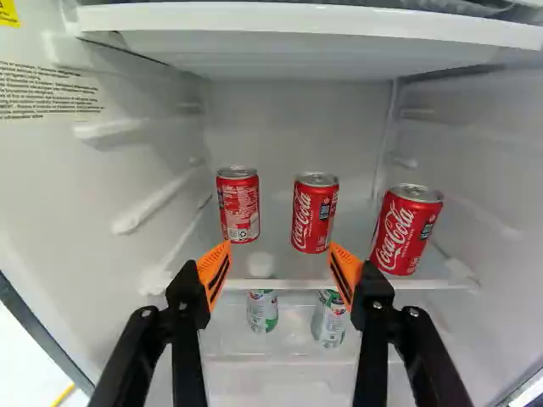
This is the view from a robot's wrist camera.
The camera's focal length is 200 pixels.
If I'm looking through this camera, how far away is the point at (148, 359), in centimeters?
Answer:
10.6 centimeters.
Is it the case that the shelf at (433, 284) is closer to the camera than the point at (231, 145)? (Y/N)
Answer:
Y.
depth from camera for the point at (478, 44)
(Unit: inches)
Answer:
5.5 inches.
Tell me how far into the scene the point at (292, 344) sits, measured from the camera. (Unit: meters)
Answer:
0.347 meters.
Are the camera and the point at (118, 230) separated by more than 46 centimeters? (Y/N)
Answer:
N.
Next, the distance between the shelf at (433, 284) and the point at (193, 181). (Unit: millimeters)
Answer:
384 millimeters.
